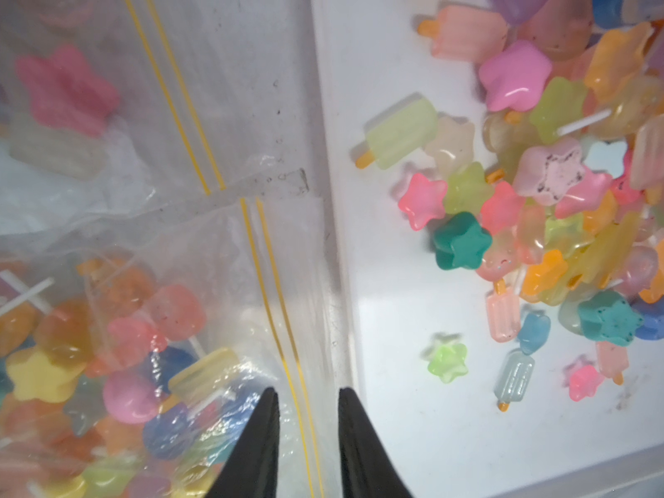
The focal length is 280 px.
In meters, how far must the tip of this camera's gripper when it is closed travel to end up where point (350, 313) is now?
0.044

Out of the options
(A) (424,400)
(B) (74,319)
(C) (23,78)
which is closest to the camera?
(C) (23,78)

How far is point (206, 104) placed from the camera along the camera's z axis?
94mm

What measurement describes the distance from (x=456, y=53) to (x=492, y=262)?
82mm

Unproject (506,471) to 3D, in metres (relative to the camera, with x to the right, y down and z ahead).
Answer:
(0.112, 0.135, 0.190)

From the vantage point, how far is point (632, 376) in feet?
0.615

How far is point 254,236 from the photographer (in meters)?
0.113

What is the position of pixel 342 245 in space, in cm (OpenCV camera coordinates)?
(0.4, -0.2, 12.2)

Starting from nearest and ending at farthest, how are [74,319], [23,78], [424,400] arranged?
[23,78] → [74,319] → [424,400]

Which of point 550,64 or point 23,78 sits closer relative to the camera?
point 23,78

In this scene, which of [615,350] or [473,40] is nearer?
[473,40]

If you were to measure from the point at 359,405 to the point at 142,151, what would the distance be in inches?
4.13

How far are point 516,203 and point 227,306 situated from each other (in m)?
0.129

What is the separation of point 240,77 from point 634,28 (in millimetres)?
132

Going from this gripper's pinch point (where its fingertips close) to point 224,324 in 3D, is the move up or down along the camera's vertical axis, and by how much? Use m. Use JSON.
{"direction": "up", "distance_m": 0.018}

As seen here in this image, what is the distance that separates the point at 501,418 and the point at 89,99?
242 mm

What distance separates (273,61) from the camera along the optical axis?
0.317ft

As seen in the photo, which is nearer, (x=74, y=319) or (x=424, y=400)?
(x=74, y=319)

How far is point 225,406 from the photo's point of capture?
0.125 metres

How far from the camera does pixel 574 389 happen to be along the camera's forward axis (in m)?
0.172

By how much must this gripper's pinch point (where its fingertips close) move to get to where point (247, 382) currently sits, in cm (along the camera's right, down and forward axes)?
(-3.4, 0.9, 3.4)

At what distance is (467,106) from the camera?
11.5 cm

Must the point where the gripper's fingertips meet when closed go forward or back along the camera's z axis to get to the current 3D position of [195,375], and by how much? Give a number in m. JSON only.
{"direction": "forward", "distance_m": 0.021}

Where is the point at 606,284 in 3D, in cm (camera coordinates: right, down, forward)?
(13.0, 1.6, 14.2)

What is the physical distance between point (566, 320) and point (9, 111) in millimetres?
247

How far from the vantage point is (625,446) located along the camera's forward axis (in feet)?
0.682

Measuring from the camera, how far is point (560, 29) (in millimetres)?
104
